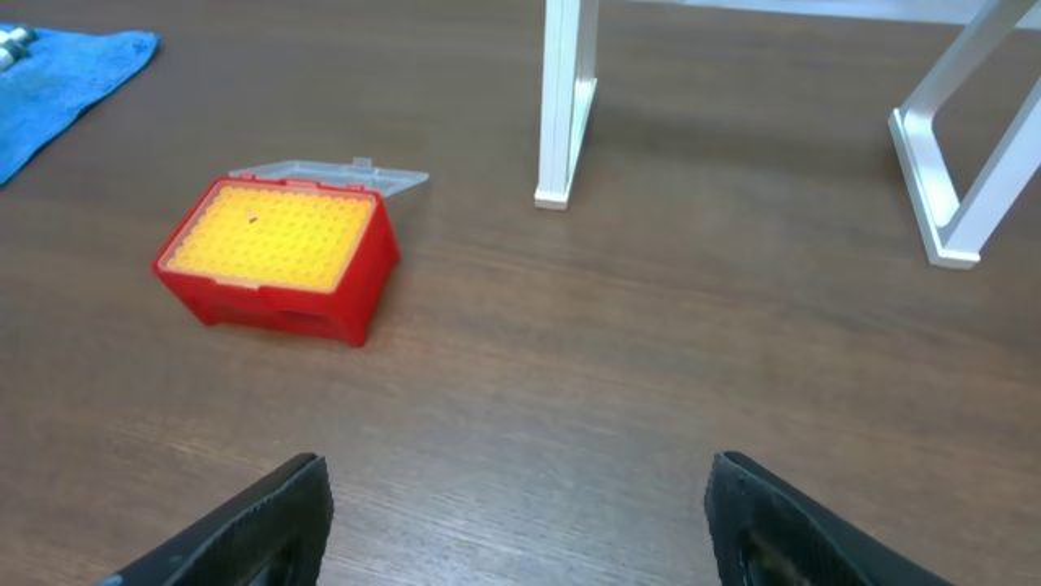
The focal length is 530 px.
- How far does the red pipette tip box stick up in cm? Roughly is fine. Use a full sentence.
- As it sits, the red pipette tip box is 6 cm tall.
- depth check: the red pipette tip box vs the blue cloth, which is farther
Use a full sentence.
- Comparing the blue cloth and the red pipette tip box, the more distant object is the blue cloth.
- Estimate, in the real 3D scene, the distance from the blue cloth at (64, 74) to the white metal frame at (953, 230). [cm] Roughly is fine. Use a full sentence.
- In the real scene, the blue cloth at (64, 74) and the white metal frame at (953, 230) are separated by 81 cm, point to point.
